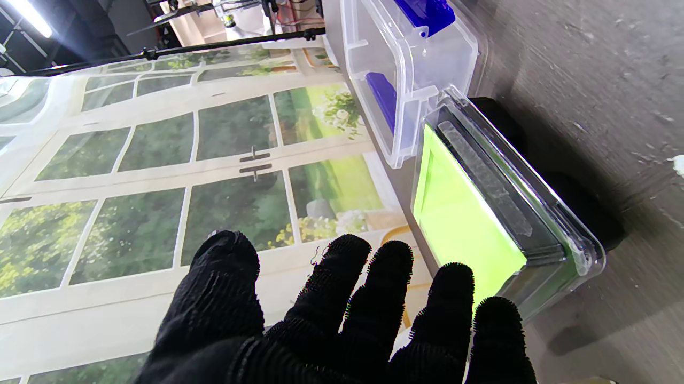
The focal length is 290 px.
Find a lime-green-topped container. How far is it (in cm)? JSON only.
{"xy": [499, 225], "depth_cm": 15.9}
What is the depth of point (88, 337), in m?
0.425
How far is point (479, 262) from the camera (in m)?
0.191
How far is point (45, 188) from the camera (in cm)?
61.7
